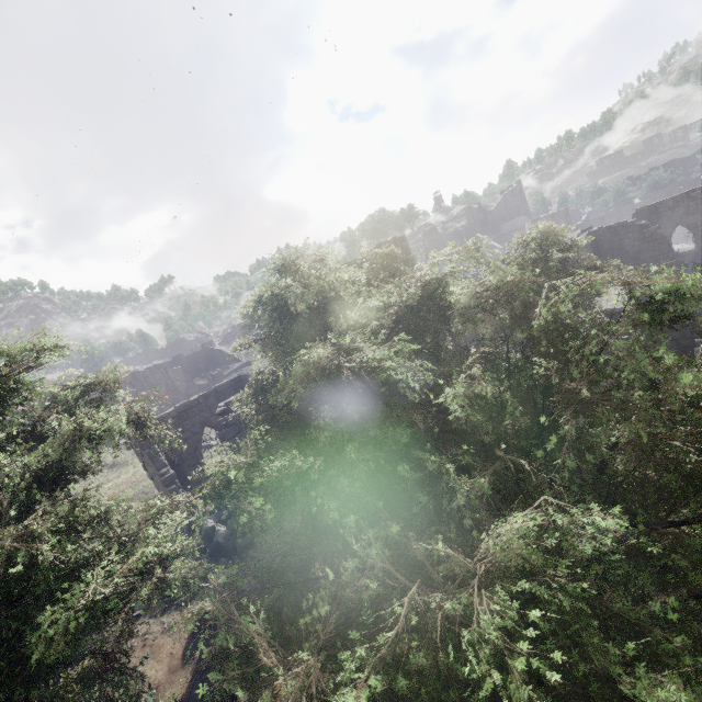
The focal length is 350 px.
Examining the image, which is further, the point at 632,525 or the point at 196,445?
the point at 196,445

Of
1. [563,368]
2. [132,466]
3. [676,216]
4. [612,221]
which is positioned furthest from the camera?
[612,221]

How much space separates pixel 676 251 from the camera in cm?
2892

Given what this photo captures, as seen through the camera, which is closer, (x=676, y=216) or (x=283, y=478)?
(x=283, y=478)

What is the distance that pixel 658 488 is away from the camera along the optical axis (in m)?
3.71

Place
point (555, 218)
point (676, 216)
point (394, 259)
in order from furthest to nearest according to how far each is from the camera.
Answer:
1. point (555, 218)
2. point (676, 216)
3. point (394, 259)

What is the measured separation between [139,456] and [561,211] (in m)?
71.8

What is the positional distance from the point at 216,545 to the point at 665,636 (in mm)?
12797

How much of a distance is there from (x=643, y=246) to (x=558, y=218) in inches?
1459

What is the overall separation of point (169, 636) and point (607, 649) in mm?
11647

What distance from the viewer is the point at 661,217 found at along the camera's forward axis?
35.7 meters

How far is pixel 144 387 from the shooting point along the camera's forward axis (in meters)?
41.5

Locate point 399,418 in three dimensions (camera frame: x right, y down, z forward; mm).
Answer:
(602, 833, 4332)

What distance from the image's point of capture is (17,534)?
179 inches

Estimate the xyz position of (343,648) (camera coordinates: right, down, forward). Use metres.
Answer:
(-0.05, 1.92, 2.27)

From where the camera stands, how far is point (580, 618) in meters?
2.46

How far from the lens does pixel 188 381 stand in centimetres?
4562

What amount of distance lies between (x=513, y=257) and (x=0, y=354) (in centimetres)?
1768

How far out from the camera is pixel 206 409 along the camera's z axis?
1744 centimetres

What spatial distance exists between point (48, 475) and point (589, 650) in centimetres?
852

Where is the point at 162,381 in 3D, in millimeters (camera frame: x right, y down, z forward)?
(-23297, 3736, 43469)

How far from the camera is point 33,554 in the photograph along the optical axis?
14.7ft

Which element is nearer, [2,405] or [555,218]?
[2,405]
